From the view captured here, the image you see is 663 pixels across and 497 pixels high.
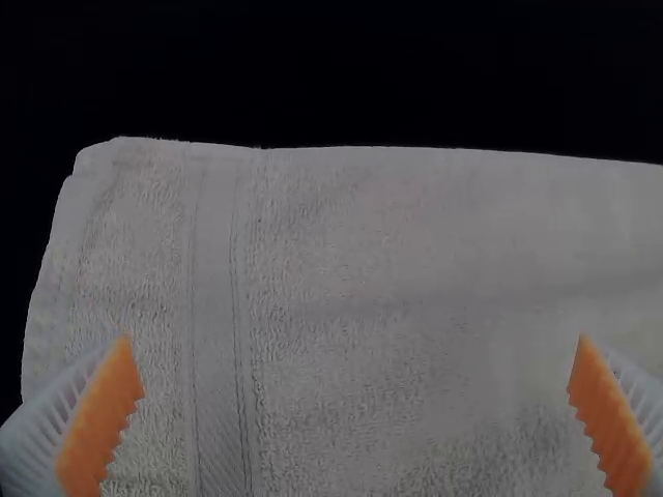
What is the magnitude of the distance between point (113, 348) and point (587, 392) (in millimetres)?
105

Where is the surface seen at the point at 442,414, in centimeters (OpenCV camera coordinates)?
(3.0, 5.7, 19.9)

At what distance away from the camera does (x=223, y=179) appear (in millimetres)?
232

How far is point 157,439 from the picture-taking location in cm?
17.3

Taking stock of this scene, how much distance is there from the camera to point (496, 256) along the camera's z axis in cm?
24.1

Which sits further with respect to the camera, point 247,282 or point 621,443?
point 247,282

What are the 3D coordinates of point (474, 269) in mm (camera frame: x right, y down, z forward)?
(47, 5, 235)

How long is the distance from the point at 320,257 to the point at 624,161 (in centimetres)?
19.8

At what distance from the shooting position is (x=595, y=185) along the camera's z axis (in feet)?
0.921

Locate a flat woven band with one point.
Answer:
(219, 312)

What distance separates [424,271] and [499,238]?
42 millimetres

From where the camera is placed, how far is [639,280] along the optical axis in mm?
254

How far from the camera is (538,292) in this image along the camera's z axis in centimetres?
23.6

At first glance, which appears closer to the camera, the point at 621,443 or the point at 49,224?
the point at 621,443

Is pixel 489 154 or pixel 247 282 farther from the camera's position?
pixel 489 154

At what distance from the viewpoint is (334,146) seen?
255 mm

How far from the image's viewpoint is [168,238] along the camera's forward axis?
0.213 m

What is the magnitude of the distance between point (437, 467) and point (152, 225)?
14.3 cm
